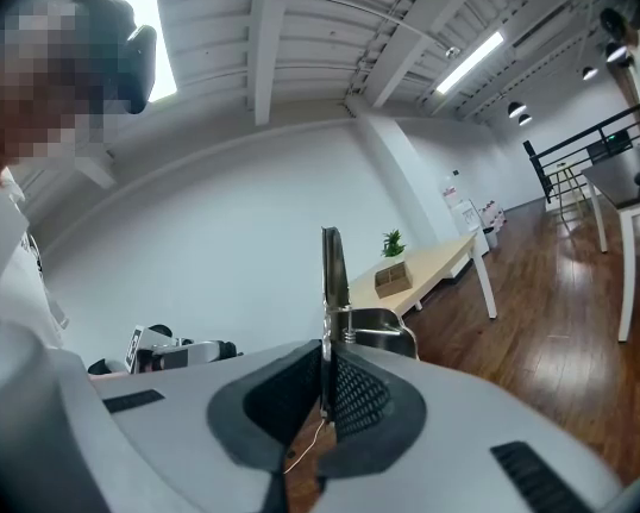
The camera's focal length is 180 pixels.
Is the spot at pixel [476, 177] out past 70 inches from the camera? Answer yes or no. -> Yes.
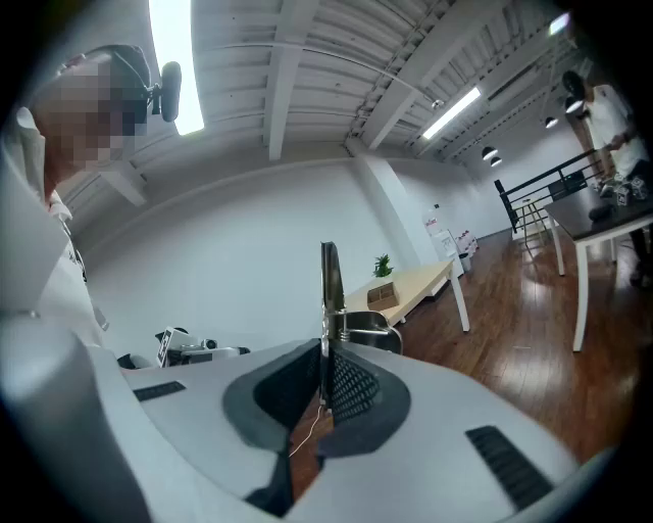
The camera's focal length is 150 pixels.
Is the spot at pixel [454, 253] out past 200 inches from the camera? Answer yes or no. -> No.
